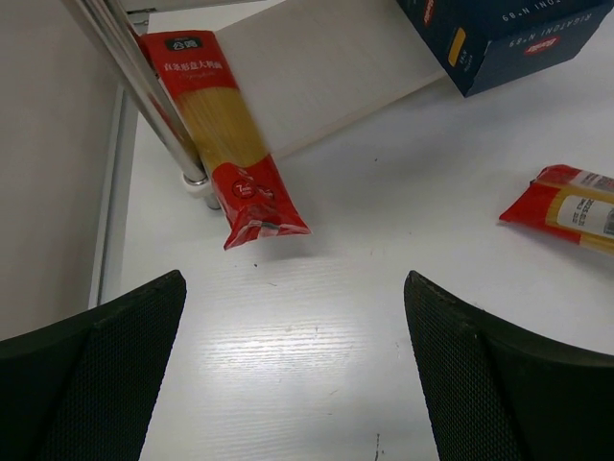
remaining gripper advance to the blue box at (507, 43):
28.0 cm
the shelf leg at (144, 91) left or right of hand:
left
TCP lateral offset to the blue box at (507, 43):
19.3 cm to the right
